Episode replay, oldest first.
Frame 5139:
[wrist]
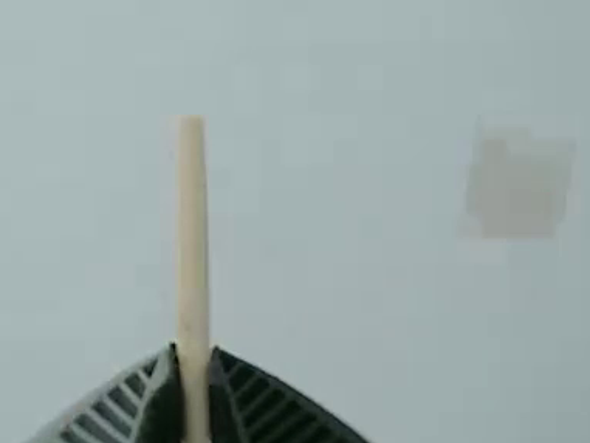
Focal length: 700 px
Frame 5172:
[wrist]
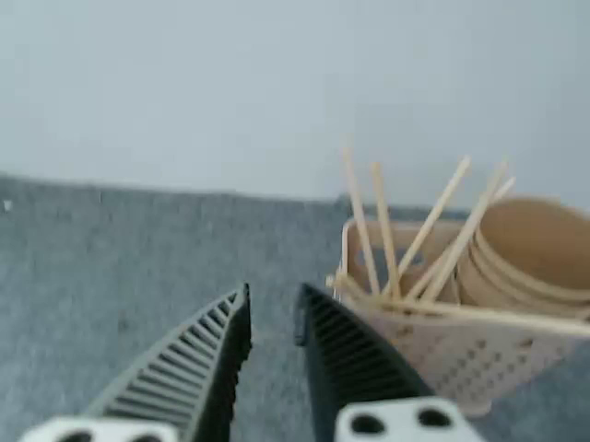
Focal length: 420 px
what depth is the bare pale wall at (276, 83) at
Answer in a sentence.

The bare pale wall at (276, 83) has a depth from the camera of 40.9 cm.

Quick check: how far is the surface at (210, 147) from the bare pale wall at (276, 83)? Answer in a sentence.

The straight-line distance between the surface at (210, 147) and the bare pale wall at (276, 83) is 11.4 cm.

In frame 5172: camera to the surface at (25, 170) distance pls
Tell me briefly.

The camera depth at the surface at (25, 170) is 52.3 cm.

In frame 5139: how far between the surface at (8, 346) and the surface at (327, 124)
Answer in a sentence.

The 3D distance between the surface at (8, 346) and the surface at (327, 124) comes to 19.8 cm.

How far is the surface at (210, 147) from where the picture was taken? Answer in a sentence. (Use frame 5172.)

From the look of it, the surface at (210, 147) is 47.4 cm from the camera.

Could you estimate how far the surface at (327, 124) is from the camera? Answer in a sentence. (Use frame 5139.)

Seen from the camera, the surface at (327, 124) lies at a depth of 35.8 cm.

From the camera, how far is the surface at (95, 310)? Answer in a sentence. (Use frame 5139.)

The surface at (95, 310) appears at a camera distance of 35.2 cm.

